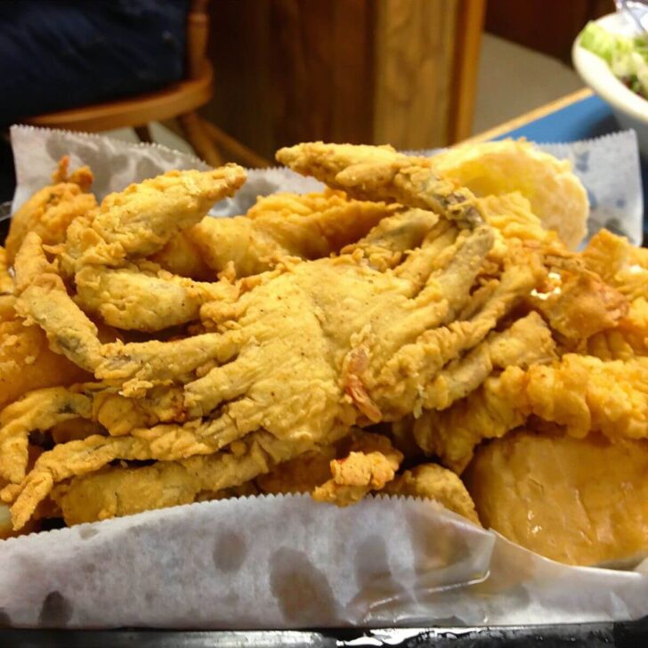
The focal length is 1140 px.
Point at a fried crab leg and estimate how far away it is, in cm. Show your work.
Location: (141, 449)
Opposite edges: (0, 492), (312, 447)
Size in the image = sqrt((312 - 0)**2 + (492 - 447)**2) = 315 px
Physical size ~ 9.4 cm
Depth = focal length * physical size / size in the image = 1140 * 9.4 / 315 = 34.0 cm
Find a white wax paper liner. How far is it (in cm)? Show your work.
Location: (145, 162)
Opposite edges: (16, 157), (639, 184)
Size in the image = sqrt((639 - 16)**2 + (184 - 157)**2) = 624 px
Physical size ~ 25.7 cm
Depth = focal length * physical size / size in the image = 1140 * 25.7 / 624 = 47.0 cm
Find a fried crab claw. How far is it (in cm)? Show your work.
Location: (382, 177)
Opposite edges: (280, 149), (478, 211)
Size in the image = sqrt((478 - 280)**2 + (211 - 149)**2) = 207 px
Physical size ~ 6.7 cm
Depth = focal length * physical size / size in the image = 1140 * 6.7 / 207 = 36.9 cm
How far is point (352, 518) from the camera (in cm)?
34.1
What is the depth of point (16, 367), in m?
0.347
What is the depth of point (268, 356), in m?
0.344
